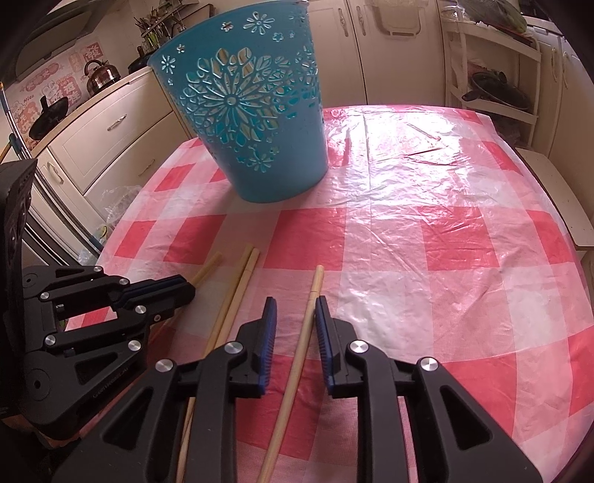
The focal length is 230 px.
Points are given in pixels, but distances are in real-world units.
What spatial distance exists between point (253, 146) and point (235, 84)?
0.049 meters

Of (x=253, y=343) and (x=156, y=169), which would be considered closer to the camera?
(x=253, y=343)

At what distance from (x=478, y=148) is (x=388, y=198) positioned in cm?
15.0

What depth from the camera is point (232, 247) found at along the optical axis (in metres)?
0.178

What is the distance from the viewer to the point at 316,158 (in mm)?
183

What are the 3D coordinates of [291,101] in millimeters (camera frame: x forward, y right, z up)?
(132, -4, 100)

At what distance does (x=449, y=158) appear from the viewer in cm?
17.6

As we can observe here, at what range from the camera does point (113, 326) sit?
0.282 ft

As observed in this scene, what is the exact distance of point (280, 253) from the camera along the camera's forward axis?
0.534 ft

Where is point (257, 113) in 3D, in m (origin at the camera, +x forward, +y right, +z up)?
(0.129, -0.026, 0.089)

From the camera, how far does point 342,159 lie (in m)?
0.213

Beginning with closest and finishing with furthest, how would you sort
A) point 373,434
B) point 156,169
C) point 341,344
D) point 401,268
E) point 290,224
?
point 373,434
point 341,344
point 401,268
point 290,224
point 156,169

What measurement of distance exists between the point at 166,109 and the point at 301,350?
152.7 centimetres

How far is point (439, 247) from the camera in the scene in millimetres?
130

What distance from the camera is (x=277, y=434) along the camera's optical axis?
8.9cm

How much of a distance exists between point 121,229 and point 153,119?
1.190m

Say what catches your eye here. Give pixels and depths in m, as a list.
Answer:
- red-and-white checked plastic cloth (427, 238): 0.137 m

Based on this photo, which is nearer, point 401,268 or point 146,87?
point 401,268
